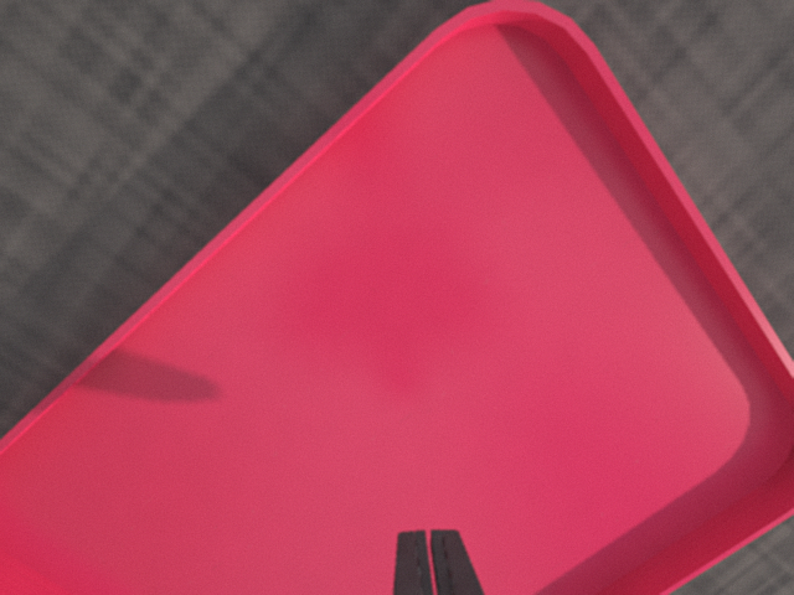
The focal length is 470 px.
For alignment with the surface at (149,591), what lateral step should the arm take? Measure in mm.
Left: 83 mm.
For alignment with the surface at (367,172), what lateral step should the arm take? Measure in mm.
Left: 12 mm.
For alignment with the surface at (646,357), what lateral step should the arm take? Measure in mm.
Right: 65 mm.
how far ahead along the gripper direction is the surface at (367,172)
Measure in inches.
1.3 in.
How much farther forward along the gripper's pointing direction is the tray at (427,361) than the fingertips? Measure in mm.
33 mm.
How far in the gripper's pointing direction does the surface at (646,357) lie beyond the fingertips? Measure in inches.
1.3 in.
